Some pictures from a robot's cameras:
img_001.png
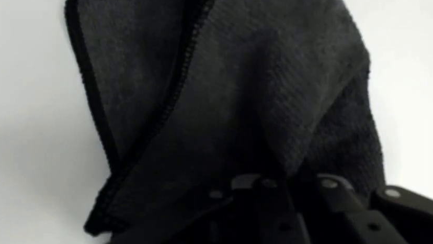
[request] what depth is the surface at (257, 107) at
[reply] Roughly 0.146 m.
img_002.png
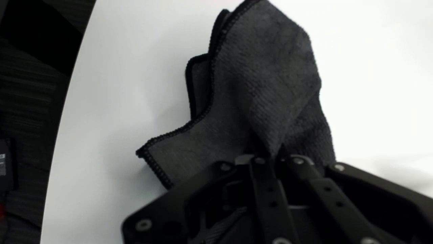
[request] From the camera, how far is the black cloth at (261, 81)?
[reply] It's about 0.133 m away.
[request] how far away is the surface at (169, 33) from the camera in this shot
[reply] The depth is 0.255 m.
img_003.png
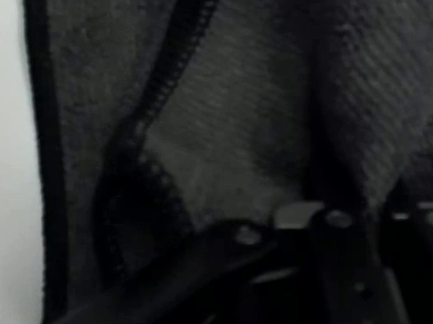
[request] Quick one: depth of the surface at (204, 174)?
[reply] Its depth is about 0.146 m.
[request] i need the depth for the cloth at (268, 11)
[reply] Its depth is about 0.139 m.
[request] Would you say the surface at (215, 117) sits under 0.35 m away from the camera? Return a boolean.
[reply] True
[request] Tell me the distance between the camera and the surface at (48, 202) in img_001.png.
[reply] Close to 0.191 m.
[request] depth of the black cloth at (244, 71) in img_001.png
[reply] It's roughly 0.151 m from the lens.
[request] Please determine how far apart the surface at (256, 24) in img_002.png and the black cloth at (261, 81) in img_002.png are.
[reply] Around 0.032 m.
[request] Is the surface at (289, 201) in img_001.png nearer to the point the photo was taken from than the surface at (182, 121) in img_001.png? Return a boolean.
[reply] True
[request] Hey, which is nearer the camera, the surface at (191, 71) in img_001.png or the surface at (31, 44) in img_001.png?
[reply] The surface at (191, 71) in img_001.png is closer.
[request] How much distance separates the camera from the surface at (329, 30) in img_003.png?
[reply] The depth is 0.131 m.
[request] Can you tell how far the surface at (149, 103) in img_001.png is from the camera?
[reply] I'd say 0.178 m.
